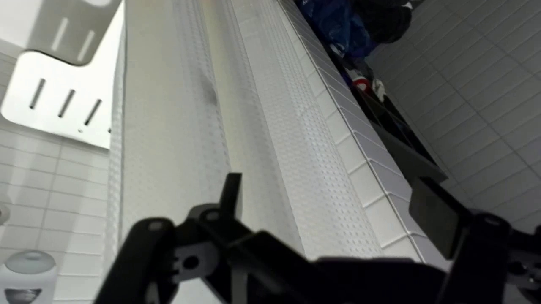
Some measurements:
Find the distance between the surface at column 86, row 189 and the surface at column 444, row 226. [m]
My estimate is 1.38 m.
From the camera's point of view, which is nearer: the surface at column 418, row 88 or the surface at column 444, row 226?
The surface at column 444, row 226 is in front.
What depth would a depth sensor at the camera report for the surface at column 102, row 188, in m?
Depth: 1.29 m.
